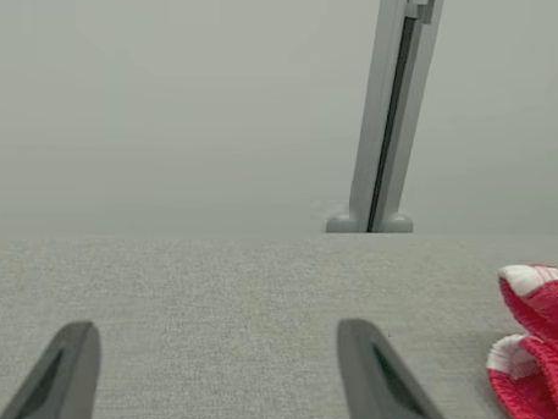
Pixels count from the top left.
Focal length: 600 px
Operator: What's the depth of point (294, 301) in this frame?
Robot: 34.5 centimetres.
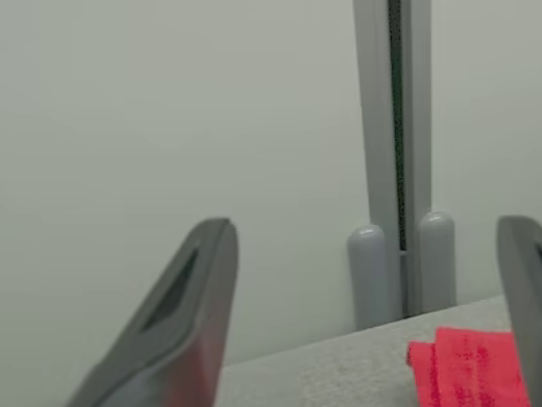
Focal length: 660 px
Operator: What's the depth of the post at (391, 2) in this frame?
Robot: 56.8 centimetres.
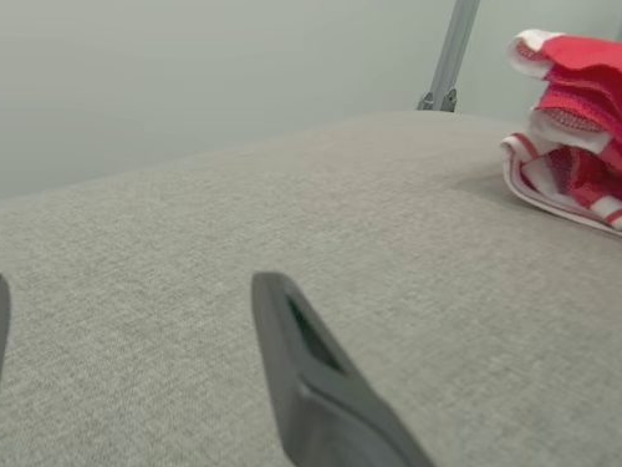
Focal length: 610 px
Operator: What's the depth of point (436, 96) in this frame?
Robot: 116.6 centimetres.
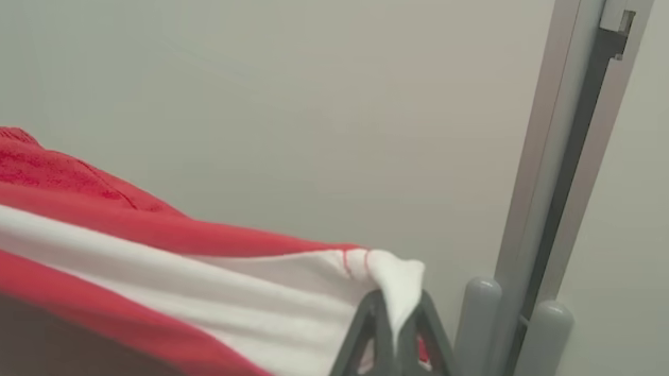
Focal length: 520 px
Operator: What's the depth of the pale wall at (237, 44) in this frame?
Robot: 61.3 centimetres.
